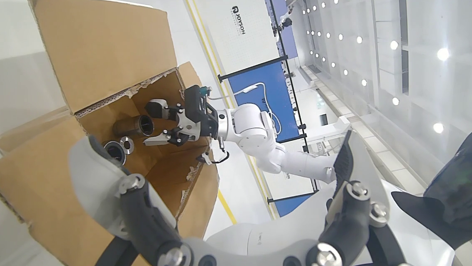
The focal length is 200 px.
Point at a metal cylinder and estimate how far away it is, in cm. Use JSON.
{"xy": [140, 125], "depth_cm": 42.3}
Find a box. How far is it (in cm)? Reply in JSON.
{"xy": [112, 55], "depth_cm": 25.8}
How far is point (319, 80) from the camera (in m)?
7.911
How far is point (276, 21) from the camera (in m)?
2.749
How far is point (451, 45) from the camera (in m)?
3.884
